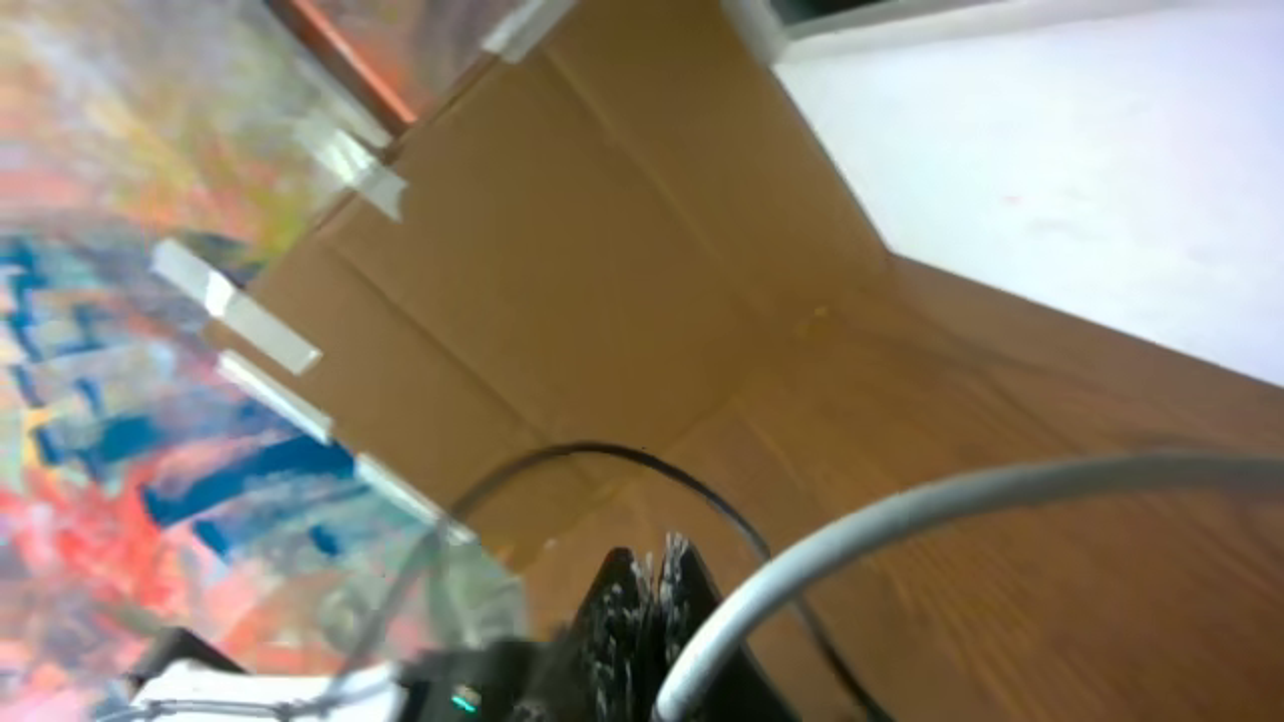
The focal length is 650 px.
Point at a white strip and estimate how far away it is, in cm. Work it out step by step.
Pixel: (313, 422)
Edges: (219, 356), (329, 433)
Size in the image = sqrt((329 - 219)**2 + (433 - 356)**2) = 134 px
Real size ~ 17.2 cm
Distance = focal length * real size / size in the image = 650 * 17.2 / 134 = 83.4 cm
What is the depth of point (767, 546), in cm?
76.9
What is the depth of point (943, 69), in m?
0.604
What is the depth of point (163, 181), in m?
0.801
